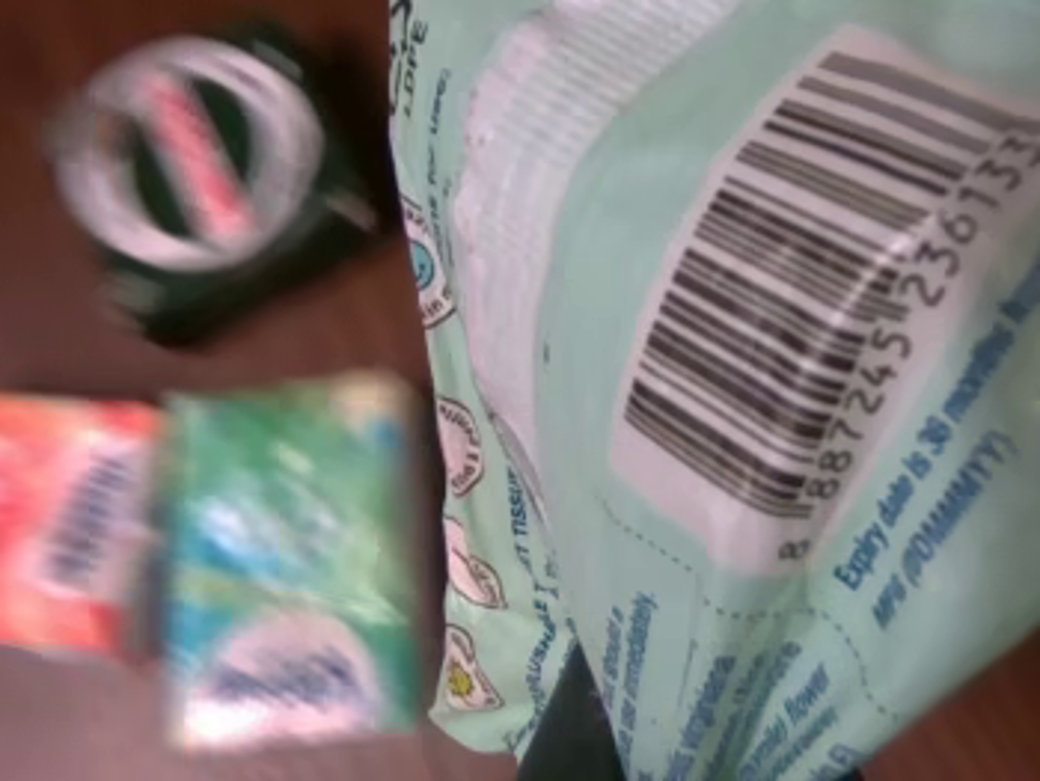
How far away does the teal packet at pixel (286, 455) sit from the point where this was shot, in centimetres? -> 20.2 cm.
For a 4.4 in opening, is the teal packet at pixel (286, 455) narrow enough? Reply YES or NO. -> YES.
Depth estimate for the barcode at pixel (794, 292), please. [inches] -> 2.3 in.
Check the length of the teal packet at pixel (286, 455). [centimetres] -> 7.2 cm.
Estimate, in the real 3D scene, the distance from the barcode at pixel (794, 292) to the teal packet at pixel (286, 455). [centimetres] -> 16.8 cm.
